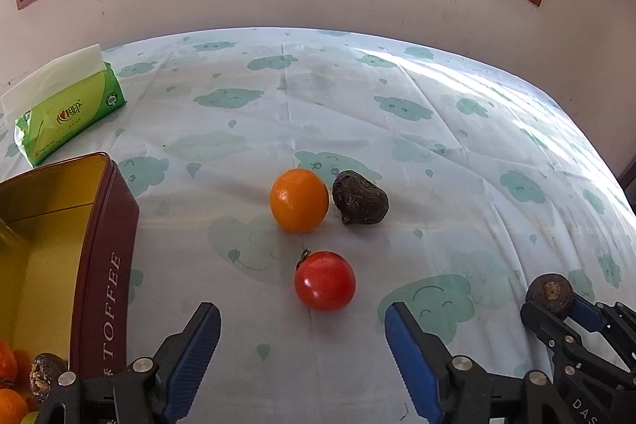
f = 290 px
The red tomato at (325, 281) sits 14 centimetres from the camera.
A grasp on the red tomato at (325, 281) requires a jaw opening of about 3 centimetres.
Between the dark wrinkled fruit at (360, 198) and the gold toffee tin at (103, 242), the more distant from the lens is the dark wrinkled fruit.
